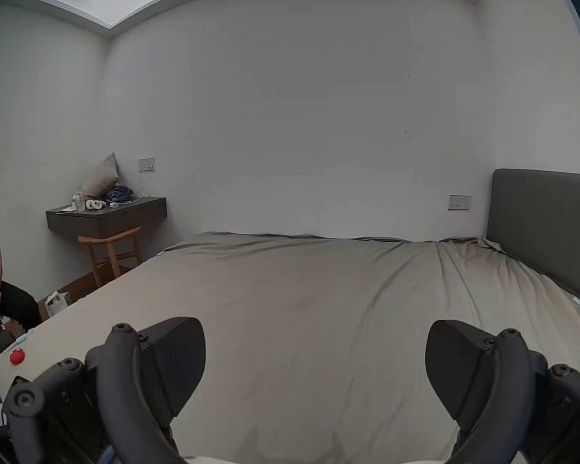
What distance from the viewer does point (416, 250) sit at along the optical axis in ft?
3.644

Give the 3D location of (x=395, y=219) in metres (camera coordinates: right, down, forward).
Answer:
(0.639, -0.068, 1.281)

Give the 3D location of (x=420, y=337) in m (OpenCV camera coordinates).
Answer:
(0.334, 0.288, 0.495)

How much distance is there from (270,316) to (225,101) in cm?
128.6

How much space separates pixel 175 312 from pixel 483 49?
87.90 inches

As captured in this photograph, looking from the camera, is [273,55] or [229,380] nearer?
[229,380]

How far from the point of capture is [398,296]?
70.4 centimetres

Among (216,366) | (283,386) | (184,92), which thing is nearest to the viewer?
(283,386)

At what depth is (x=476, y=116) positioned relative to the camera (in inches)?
38.68

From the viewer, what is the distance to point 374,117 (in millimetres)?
1140

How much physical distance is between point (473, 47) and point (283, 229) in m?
1.835

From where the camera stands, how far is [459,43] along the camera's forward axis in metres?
0.843

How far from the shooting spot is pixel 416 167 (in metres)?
1.169

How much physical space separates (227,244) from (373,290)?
2.731 feet

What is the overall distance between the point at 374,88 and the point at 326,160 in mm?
533

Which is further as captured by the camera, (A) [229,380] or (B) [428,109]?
(B) [428,109]

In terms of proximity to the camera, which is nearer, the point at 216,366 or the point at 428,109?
the point at 216,366

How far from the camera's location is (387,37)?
0.961m

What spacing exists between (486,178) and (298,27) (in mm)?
1573

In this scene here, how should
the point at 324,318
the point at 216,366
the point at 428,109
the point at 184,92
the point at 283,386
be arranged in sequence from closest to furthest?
the point at 283,386, the point at 216,366, the point at 324,318, the point at 428,109, the point at 184,92

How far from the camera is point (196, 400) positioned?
35.6cm

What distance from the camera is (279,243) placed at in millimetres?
1281

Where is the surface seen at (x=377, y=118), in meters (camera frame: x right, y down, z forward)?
(0.493, -0.657, 1.137)
